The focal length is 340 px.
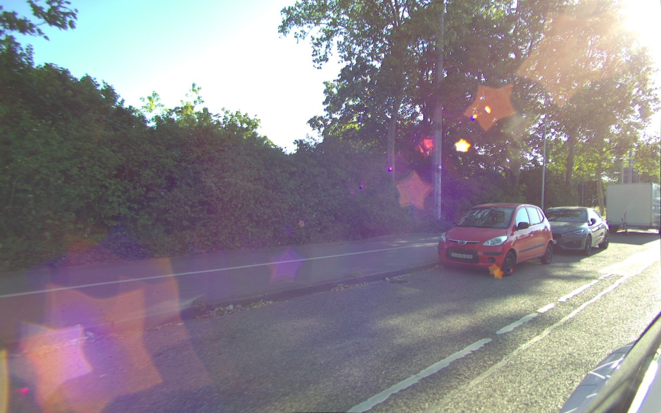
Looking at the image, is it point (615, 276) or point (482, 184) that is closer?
point (615, 276)

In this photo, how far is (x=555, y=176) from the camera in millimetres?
27762

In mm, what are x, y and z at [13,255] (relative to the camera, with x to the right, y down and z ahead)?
(-5601, 910, 6131)

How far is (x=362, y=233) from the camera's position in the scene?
11905 mm

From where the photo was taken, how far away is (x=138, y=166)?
813 cm

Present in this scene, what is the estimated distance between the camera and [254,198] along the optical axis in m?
9.25

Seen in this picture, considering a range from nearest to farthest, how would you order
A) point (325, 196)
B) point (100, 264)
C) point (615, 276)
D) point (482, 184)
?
point (100, 264), point (615, 276), point (325, 196), point (482, 184)

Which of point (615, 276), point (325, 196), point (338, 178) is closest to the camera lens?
point (615, 276)

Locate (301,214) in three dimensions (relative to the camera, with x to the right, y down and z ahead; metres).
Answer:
(-0.73, 0.34, 10.27)

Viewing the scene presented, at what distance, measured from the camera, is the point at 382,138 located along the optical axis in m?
16.7

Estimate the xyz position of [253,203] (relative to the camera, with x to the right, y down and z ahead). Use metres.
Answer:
(-2.00, 0.04, 9.42)

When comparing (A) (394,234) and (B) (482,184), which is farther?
(B) (482,184)

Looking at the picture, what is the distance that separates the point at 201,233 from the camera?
27.6 feet

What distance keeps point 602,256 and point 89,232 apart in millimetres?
13273

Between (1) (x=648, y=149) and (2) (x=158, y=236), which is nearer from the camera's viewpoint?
(2) (x=158, y=236)

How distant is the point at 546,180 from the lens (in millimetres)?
27755

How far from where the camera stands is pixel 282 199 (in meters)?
9.53

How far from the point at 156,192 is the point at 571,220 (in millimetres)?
12031

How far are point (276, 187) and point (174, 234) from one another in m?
3.08

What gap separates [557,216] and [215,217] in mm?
11861

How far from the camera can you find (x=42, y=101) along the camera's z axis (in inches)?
285

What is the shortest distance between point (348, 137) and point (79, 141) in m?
12.1

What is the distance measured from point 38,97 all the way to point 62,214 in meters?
2.45
